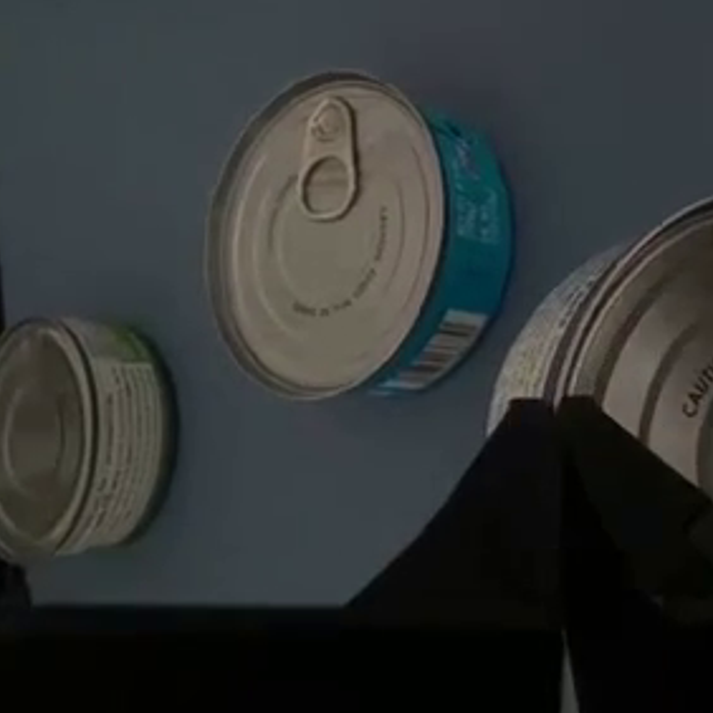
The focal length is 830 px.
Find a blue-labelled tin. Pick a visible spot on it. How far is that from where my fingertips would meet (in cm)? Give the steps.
Where the fingertips would meet: at (544, 420), depth ~ 10.9 cm
Blue-labelled tin: at (362, 236), depth ~ 20.8 cm
Ahead = object depth - fingertip depth = 20.8 - 10.9 = 9.9 cm
Right of the fingertips ~ -3.6 cm
Down from the fingertips ~ -2.9 cm
Total distance = sqrt(ahead**2 + right**2 + down**2) = sqrt(9.9**2 + (-3.6)**2 + (-2.9)**2) = 10.9 cm
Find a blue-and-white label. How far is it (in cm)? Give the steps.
Location: (479, 236)
Opposite edges: (427, 388), (480, 136)
Span in the image = sqrt((480 - 427)**2 + (388 - 136)**2) = 258 px
Real span ~ 6.7 cm
Depth = focal length * real span / span in the image = 830 * 6.7 / 258 = 21.6 cm
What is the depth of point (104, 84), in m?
0.35
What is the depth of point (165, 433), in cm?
28.5
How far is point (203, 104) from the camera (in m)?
0.30
